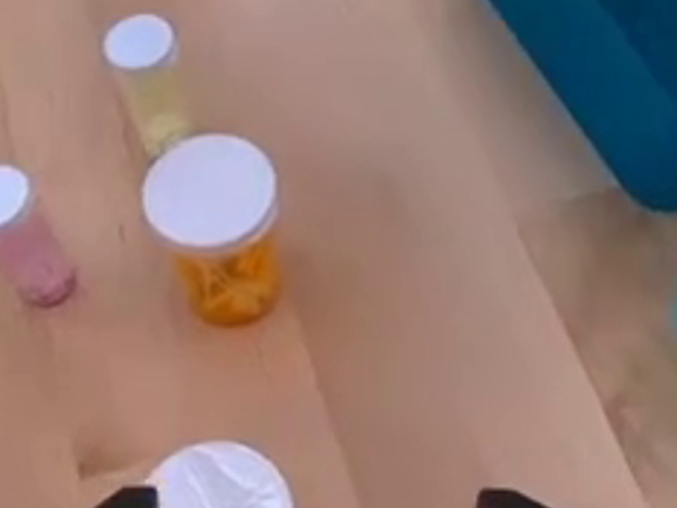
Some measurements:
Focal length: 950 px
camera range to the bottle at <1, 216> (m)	0.328
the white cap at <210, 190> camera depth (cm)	31.8
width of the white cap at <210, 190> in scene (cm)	4.4
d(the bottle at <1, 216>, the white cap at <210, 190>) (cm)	7.4
